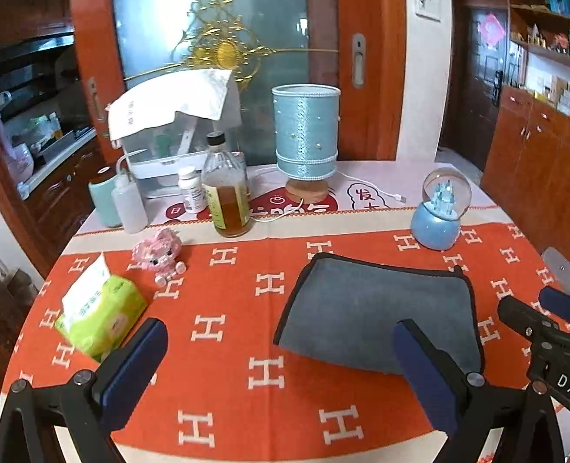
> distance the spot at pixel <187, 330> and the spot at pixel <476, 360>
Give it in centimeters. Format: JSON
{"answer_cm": 41.8}
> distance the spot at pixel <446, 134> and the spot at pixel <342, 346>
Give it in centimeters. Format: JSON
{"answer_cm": 344.9}
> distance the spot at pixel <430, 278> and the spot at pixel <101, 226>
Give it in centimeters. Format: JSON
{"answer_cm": 74.0}
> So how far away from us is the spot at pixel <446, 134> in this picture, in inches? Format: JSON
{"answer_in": 109.7}
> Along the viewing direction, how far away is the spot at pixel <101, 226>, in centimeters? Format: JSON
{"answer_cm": 57.0}
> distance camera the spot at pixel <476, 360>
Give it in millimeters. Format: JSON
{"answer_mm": 264}
